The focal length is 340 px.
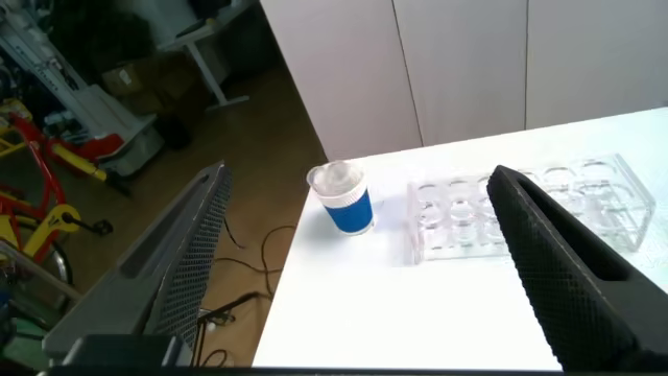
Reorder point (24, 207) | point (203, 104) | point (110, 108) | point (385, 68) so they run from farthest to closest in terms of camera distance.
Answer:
point (203, 104) → point (110, 108) → point (24, 207) → point (385, 68)

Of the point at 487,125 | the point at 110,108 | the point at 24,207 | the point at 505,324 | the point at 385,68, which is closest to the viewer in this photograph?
the point at 505,324

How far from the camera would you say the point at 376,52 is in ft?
3.85

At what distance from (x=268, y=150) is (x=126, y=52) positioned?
193.3 cm

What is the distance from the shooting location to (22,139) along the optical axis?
2.21 meters

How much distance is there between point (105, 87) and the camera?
3060mm

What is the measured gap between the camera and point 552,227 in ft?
0.29

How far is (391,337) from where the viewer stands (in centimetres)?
38.2

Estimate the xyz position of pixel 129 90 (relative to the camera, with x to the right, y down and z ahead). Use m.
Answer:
(-1.834, -0.894, 3.103)

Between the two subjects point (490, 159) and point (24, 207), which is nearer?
point (490, 159)

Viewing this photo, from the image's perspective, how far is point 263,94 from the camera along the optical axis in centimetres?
329.1

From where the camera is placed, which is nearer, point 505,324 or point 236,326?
point 505,324

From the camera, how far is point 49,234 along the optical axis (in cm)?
194.1

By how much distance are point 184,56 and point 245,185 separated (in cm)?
209.6

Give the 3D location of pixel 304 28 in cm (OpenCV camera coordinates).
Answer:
(-7.6, -51.0, 108.6)

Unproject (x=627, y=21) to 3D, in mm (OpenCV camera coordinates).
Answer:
(765, -422, 855)

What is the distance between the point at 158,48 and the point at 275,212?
2500mm

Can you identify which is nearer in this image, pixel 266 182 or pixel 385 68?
pixel 385 68

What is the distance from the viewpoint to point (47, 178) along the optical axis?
2.18 metres

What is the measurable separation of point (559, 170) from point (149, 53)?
3706mm

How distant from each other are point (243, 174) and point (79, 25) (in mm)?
2098

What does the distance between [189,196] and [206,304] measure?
1.66 m

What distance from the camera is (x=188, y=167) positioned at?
273.4cm
